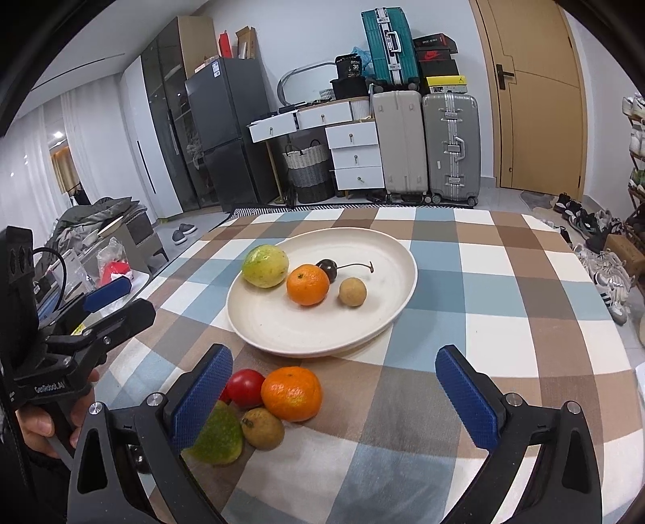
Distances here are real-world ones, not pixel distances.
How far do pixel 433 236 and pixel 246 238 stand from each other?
1.051 feet

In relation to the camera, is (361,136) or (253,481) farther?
(361,136)

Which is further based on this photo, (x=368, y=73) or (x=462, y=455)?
(x=368, y=73)

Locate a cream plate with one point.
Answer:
(322, 342)

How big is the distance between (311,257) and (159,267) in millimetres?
1955

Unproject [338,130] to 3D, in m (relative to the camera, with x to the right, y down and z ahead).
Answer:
(0.029, -1.002, 1.447)

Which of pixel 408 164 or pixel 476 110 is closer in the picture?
pixel 476 110

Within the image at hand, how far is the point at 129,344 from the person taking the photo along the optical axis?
0.825 ft

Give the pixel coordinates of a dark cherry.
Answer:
[327, 269]

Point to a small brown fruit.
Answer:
(263,428)

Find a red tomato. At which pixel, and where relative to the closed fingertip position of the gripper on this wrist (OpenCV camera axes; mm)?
(244, 387), offset (-64, 40, 26)

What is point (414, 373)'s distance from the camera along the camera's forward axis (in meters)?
0.17

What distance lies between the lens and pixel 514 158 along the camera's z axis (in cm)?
143.3

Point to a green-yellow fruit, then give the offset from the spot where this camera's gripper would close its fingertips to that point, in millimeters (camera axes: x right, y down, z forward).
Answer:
(265, 266), offset (-75, -50, 127)

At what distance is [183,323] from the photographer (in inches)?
10.54

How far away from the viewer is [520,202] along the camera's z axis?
4.506 ft

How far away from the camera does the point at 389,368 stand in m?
0.18

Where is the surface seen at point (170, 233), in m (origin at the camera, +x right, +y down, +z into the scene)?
(-1.841, -0.513, 2.309)

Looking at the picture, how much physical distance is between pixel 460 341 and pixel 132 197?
383.8cm

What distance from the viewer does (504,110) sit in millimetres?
1225

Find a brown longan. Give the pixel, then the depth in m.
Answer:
[352, 291], 0.225 m

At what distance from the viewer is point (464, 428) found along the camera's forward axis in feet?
0.41

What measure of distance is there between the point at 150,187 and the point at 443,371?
3.84 meters
